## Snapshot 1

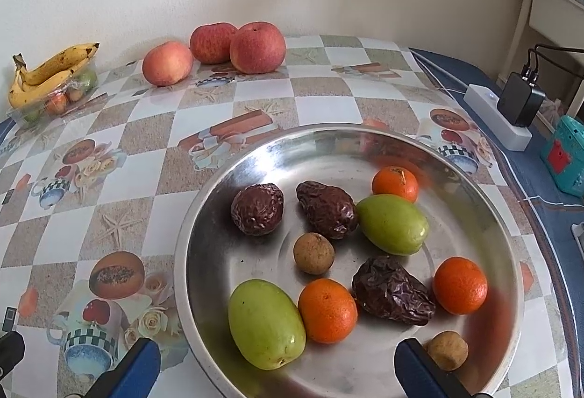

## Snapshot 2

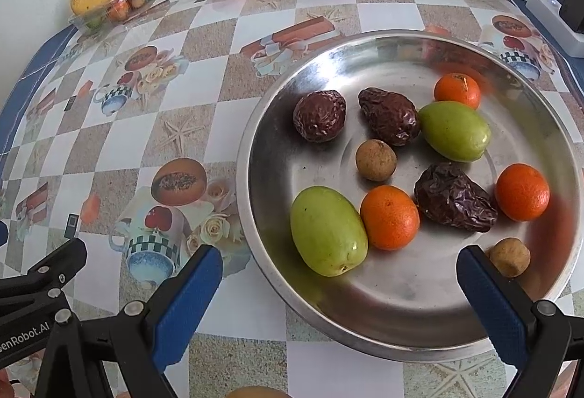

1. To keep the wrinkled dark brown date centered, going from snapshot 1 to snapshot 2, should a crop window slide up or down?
Up.
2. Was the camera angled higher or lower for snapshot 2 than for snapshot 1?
Lower.
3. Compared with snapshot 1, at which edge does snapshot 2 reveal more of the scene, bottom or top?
Bottom.
